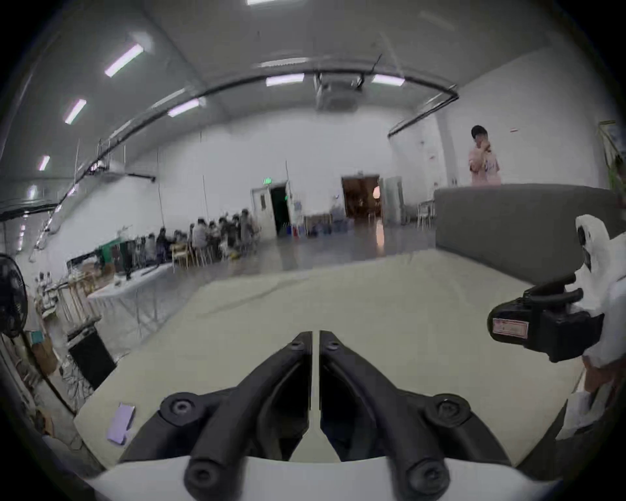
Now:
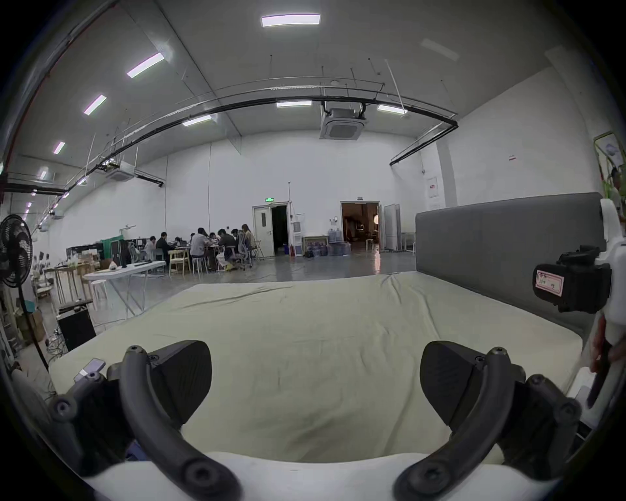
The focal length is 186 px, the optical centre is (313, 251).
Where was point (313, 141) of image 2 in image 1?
[308, 117]
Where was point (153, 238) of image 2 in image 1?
[152, 235]
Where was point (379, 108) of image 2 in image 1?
[376, 79]
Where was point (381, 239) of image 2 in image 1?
[385, 213]
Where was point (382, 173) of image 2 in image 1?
[380, 145]
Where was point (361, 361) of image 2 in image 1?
[421, 358]
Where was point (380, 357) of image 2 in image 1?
[437, 352]
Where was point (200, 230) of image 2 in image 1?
[199, 221]
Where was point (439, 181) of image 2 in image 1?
[439, 151]
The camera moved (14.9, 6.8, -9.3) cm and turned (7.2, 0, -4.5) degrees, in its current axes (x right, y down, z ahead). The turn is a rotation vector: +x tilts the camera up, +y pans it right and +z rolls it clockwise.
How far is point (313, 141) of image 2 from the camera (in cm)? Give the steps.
Match in image 1: (308, 117)
Lens distortion: too large to triangulate
Depth by eye: about 687.7 cm
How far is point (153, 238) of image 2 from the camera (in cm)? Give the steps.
Match in image 1: (152, 235)
Lens distortion: too large to triangulate
Depth by eye: about 474.2 cm
